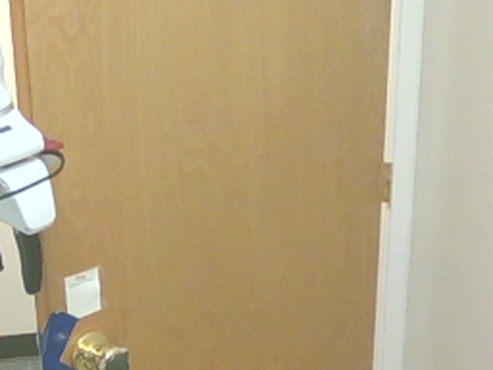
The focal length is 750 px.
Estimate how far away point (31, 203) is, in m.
0.795
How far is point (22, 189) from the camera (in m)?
0.785
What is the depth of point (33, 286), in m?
0.887
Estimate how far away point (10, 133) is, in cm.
79.2
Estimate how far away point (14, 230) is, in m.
0.848
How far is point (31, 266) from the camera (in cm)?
87.2
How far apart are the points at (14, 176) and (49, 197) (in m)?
0.045
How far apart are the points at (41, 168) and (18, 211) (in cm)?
5.2
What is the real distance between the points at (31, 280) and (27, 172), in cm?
15.0
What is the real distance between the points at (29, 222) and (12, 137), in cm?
9.0
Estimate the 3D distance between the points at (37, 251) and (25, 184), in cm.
10.8
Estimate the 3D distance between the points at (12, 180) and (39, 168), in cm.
3.3
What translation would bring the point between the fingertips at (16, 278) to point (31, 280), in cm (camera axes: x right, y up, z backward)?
3.0, 0.0, 4.4
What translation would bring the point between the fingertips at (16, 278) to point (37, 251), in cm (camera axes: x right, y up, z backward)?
4.0, 3.4, 5.7
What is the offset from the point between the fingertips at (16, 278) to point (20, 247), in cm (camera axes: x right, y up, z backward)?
2.4, 3.8, 7.0
